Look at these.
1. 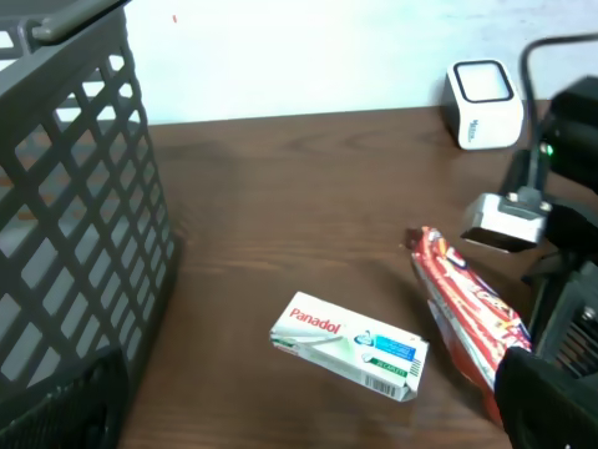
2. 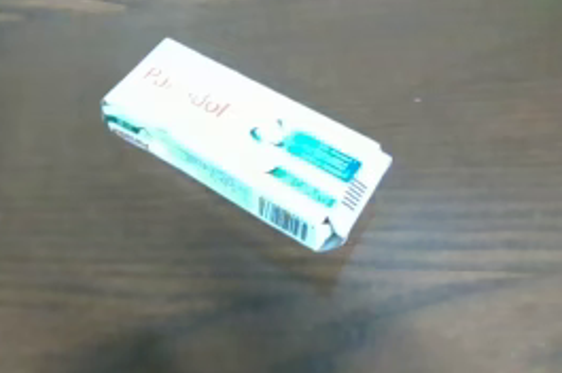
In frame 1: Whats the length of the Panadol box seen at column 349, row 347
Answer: About 12.9 cm.
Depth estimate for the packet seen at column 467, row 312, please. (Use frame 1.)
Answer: About 26.3 cm.
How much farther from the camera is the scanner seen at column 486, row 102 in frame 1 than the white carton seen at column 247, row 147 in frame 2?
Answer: 24.0 cm.
